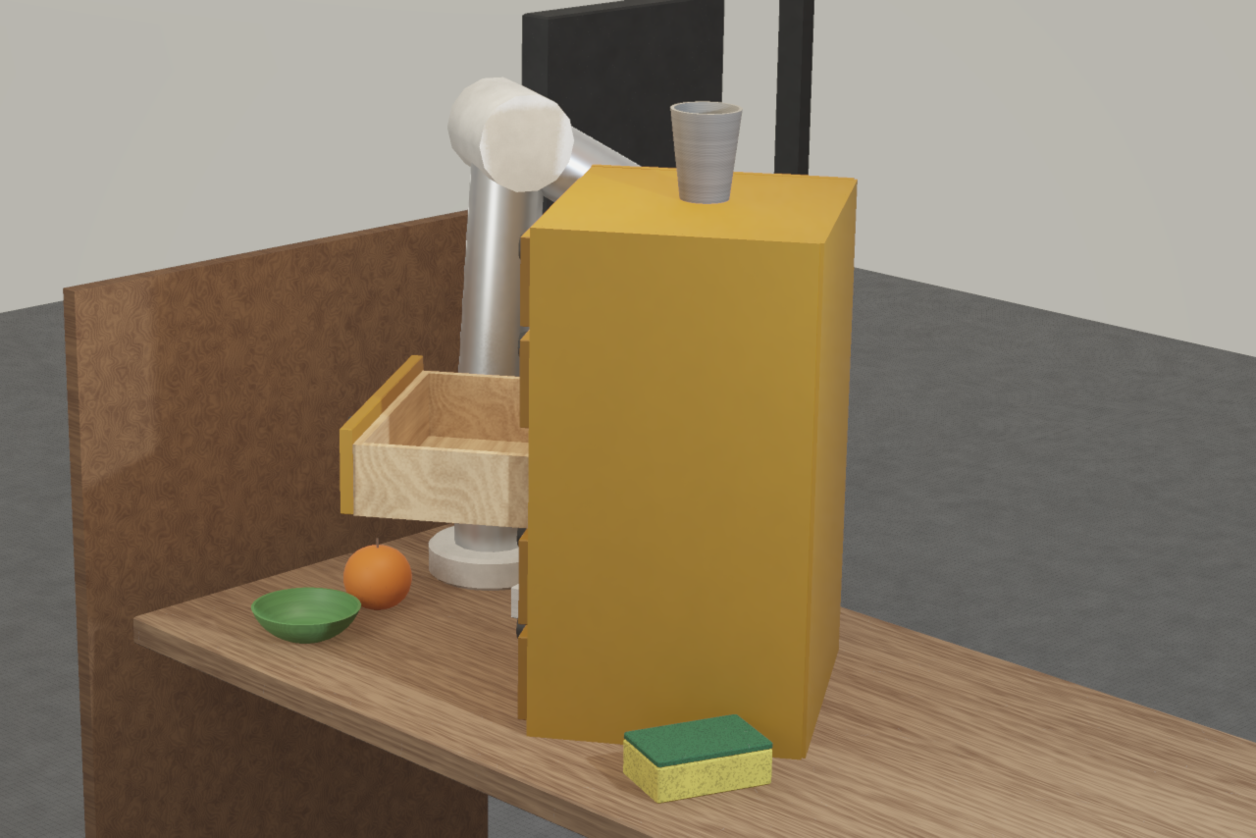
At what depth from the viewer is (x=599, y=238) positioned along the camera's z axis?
2.502 m

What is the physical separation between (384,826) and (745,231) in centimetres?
113.6

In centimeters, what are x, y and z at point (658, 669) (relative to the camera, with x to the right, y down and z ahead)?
(2.8, 22.9, 260.5)

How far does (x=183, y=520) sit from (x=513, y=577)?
0.359 metres

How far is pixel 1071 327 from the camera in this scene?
301.90 inches

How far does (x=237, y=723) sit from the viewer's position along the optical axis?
3.159 meters

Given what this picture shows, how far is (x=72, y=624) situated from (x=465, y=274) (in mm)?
2617

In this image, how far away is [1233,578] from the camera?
574.6 centimetres

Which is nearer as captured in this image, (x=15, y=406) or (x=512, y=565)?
(x=512, y=565)

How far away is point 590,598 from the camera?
8.522 ft

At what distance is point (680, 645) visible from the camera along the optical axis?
2594 mm

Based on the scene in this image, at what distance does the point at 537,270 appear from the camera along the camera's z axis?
252.0cm

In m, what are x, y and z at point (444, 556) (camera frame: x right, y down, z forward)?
(-0.196, 0.147, 3.032)

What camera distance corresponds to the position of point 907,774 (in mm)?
2577

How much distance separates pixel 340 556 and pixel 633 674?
0.609 meters

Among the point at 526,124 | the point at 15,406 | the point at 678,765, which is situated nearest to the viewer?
the point at 678,765

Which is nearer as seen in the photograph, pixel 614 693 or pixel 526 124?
pixel 614 693
